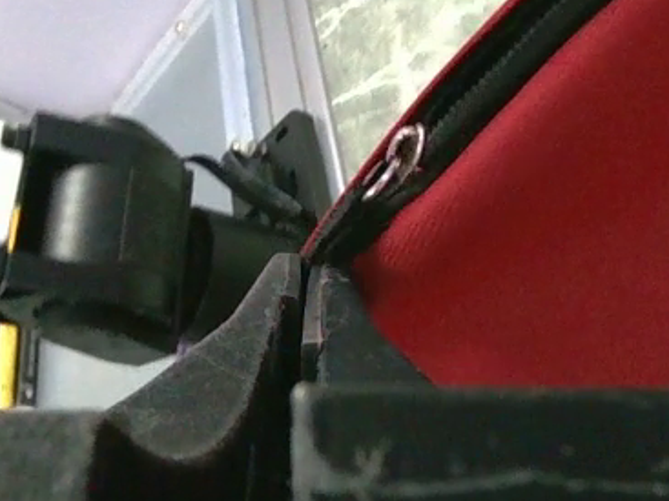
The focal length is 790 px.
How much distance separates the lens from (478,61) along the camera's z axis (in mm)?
136

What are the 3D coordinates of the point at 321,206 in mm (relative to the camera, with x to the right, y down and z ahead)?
(-6, -22, 387)

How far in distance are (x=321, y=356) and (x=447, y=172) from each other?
0.192 ft

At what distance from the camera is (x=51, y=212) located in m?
0.290

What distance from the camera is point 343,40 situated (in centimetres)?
42.0

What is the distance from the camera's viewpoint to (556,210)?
16.0 cm

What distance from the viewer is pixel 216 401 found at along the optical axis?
83 mm

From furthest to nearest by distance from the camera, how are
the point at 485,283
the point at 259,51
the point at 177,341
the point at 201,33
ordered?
the point at 201,33
the point at 259,51
the point at 177,341
the point at 485,283

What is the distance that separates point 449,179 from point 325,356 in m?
0.059

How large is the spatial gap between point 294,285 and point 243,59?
15.48 inches

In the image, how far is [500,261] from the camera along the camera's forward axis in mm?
163

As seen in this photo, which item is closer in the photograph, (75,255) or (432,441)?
(432,441)

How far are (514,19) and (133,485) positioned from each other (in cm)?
11.3

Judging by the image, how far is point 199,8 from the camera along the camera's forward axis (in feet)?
1.866

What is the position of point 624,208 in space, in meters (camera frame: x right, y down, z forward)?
(0.061, -0.009, 0.165)

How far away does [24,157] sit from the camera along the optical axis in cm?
28.5

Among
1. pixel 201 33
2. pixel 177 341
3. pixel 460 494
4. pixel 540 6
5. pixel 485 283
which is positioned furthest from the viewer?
pixel 201 33

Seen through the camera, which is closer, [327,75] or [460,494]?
[460,494]

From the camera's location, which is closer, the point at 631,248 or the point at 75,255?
the point at 631,248

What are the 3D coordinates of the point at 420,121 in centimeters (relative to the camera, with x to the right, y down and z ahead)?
(1.6, -2.4, 14.2)

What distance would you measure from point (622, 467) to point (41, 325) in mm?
283

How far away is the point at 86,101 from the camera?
0.657 meters
